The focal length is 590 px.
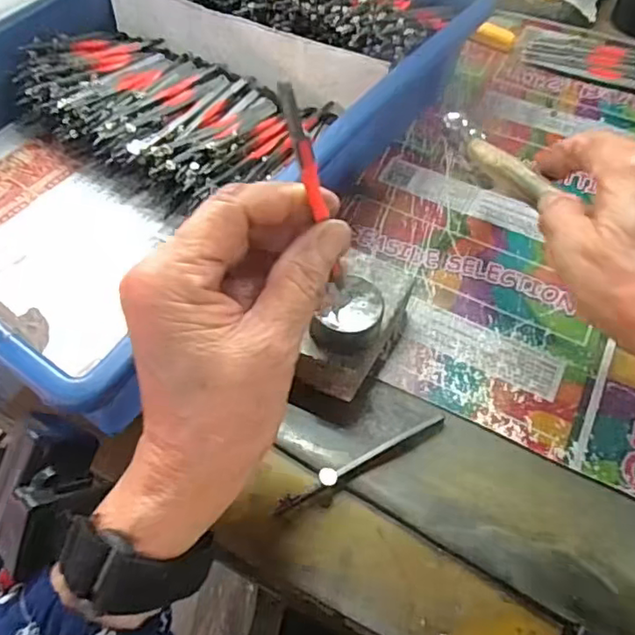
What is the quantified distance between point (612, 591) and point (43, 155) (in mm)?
436

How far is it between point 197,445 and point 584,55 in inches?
19.72

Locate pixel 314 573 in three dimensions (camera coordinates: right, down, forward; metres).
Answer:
(-0.003, 0.116, 0.277)

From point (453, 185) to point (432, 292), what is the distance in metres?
0.10

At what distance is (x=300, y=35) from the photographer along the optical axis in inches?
16.44

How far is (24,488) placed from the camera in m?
0.22

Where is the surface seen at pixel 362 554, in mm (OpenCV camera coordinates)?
(19, 109, 284)

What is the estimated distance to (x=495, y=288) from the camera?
381 millimetres

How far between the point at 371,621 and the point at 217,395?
140 millimetres

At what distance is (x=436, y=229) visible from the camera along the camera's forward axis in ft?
1.34

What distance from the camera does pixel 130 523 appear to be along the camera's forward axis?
0.20 m

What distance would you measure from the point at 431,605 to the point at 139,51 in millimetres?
425

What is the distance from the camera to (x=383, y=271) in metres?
0.35

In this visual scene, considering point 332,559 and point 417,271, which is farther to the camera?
point 417,271

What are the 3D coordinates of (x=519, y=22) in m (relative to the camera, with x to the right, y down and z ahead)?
(0.184, -0.274, 0.558)

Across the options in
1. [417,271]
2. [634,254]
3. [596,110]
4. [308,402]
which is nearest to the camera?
[634,254]

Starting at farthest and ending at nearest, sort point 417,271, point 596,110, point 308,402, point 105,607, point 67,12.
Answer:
point 596,110, point 67,12, point 417,271, point 308,402, point 105,607

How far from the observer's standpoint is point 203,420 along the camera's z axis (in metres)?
0.19

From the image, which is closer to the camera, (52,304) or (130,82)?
(52,304)

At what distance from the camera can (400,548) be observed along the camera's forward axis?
0.29 metres

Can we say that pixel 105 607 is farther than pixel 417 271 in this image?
No

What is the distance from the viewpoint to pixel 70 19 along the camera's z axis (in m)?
0.44

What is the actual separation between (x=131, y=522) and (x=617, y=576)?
22.0 centimetres
